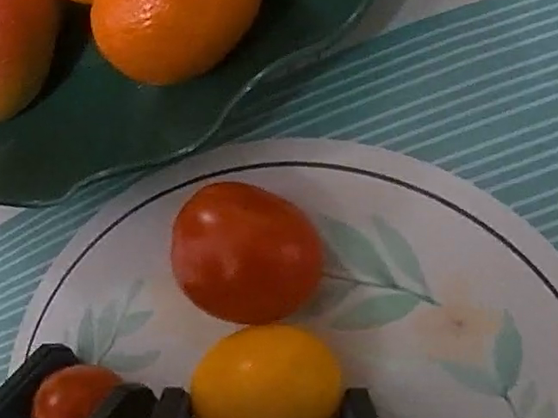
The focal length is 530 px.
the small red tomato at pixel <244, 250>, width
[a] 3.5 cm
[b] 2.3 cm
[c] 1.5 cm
a

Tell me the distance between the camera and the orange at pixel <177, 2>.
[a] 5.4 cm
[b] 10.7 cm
b

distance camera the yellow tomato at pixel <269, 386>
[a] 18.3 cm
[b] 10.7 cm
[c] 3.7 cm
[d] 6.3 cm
b

